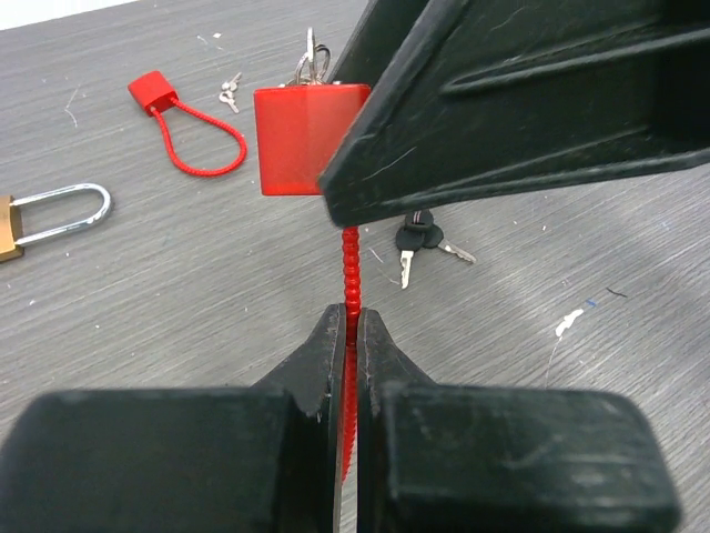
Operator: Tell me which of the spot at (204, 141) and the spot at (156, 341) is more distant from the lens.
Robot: The spot at (204, 141).
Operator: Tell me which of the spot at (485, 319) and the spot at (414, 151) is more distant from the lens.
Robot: The spot at (485, 319).
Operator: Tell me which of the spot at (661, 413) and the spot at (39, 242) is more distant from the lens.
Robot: The spot at (39, 242).
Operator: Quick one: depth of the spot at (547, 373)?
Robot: 11.7 in.
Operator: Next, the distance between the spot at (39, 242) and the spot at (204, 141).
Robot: 6.2 in.
